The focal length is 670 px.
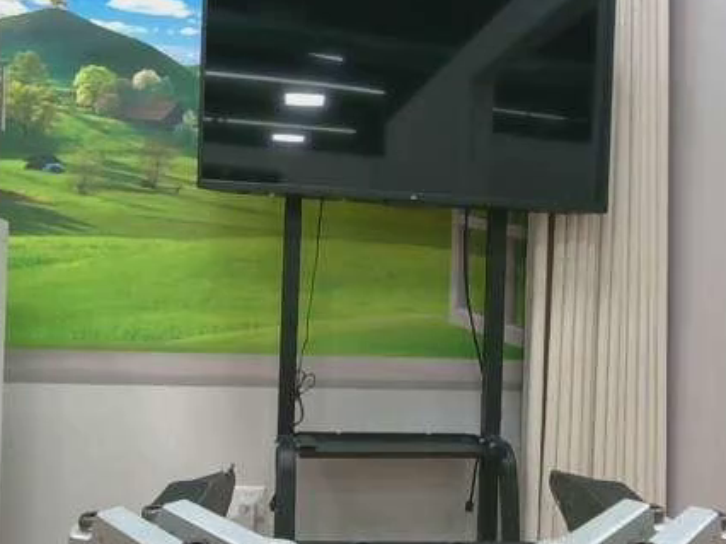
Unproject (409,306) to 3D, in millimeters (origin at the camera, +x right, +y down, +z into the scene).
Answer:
(123, 93, 1753)

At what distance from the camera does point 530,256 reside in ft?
5.615

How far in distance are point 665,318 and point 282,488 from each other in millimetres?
1049

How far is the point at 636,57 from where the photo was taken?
68.26 inches

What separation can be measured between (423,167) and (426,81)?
196 millimetres

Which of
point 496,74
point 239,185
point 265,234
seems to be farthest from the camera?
point 265,234

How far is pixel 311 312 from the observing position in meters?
1.719

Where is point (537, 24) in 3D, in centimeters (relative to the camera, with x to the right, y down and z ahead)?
(40.5, -57.0, 159.7)

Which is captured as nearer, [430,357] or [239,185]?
[239,185]

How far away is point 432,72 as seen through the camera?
5.085ft

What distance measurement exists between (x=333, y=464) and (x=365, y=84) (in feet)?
3.078

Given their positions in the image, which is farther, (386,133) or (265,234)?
(265,234)

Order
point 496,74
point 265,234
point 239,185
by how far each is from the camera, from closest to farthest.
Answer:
point 239,185, point 496,74, point 265,234

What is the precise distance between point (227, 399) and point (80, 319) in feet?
1.354

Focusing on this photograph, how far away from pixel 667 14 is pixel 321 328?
1.191 metres

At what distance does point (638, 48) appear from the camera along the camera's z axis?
5.695ft

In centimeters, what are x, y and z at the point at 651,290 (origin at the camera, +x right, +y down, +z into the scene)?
(73.4, 5.0, 169.2)

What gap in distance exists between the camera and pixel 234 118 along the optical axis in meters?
1.466

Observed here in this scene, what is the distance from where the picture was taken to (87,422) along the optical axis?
5.352ft

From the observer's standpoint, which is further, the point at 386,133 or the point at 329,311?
the point at 329,311

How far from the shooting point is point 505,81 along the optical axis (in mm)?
1577

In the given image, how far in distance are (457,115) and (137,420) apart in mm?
1074

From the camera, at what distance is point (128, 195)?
1681 mm
